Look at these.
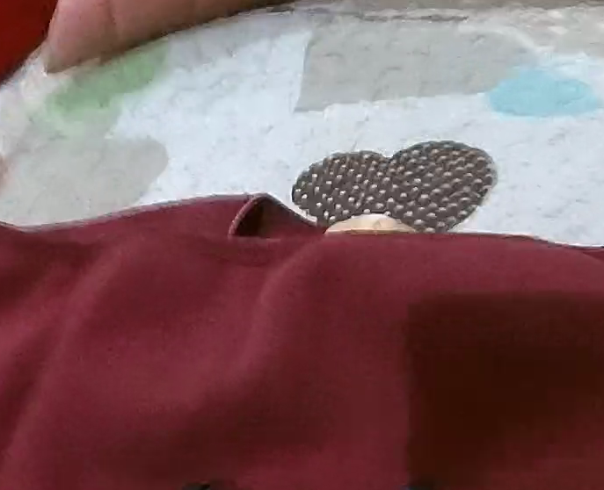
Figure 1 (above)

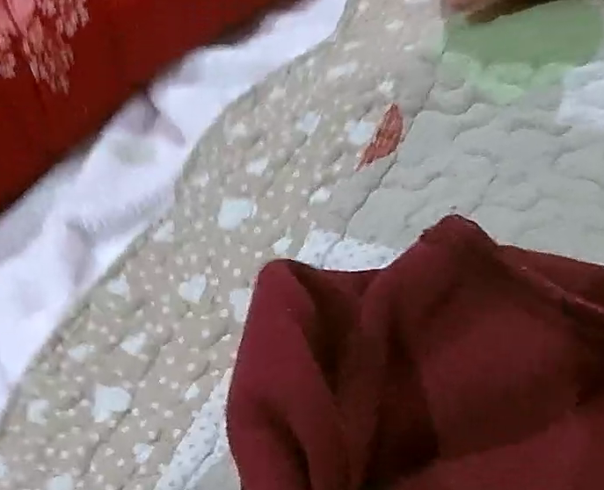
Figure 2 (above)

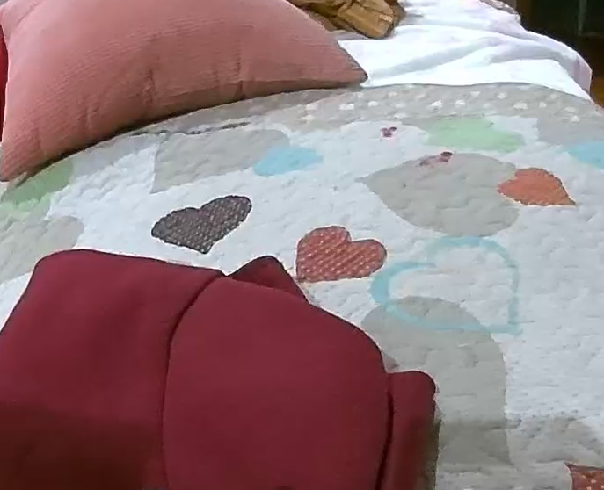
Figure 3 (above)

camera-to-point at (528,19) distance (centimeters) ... 244.5
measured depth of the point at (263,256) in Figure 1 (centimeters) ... 15.5
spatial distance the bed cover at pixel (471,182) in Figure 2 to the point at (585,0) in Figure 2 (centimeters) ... 13.8
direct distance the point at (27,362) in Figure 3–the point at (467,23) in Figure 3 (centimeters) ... 83.4
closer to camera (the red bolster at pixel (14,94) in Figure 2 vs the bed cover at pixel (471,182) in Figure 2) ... bed cover
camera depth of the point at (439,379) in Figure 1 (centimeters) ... 11.2
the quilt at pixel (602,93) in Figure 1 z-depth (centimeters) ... 24.0
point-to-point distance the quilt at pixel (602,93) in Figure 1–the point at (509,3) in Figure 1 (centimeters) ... 12.5
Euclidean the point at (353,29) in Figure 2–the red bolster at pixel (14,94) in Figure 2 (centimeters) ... 20.1
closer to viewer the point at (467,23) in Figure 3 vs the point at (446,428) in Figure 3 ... point at (446,428) in Figure 3
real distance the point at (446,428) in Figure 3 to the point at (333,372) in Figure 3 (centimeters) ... 7.6
